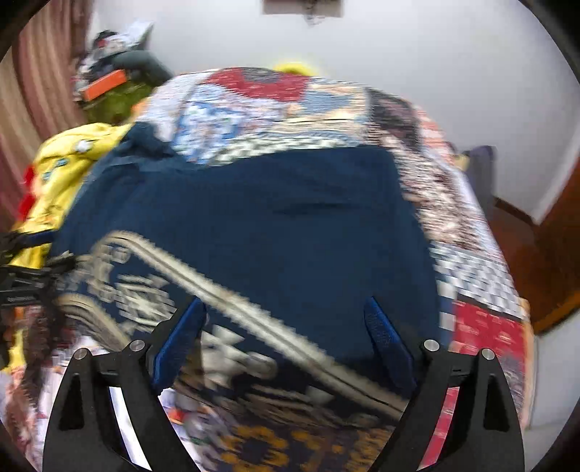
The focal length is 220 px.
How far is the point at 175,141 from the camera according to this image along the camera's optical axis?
1.255ft

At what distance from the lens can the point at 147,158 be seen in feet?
1.125

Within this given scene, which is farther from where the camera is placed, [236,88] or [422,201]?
[236,88]

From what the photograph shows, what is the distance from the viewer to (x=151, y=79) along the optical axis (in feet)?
3.396

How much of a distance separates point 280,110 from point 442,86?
1.070 metres

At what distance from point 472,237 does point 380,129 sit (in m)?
0.246

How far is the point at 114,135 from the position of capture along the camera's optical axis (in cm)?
36.0

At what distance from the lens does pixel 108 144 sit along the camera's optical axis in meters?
0.337

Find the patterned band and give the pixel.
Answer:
(218, 287)

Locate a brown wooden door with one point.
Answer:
[558, 225]

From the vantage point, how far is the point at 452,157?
1.346ft

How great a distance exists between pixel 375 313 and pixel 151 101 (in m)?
0.570

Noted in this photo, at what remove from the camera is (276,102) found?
426 millimetres

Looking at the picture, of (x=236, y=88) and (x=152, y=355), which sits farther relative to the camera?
(x=236, y=88)

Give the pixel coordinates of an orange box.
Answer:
(105, 84)

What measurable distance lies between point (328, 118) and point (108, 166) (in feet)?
1.337

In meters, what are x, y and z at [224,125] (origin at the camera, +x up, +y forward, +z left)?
(0.231, 0.398, 0.118)

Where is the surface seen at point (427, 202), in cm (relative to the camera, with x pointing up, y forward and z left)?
(5.9, 29.7, -22.9)

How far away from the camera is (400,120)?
1.253 feet

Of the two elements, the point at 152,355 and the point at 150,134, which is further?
the point at 150,134

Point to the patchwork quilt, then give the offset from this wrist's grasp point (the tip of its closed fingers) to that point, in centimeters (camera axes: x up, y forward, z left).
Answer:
(290,98), offset (35.6, 30.4, -1.6)

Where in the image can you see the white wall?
(399, 44)
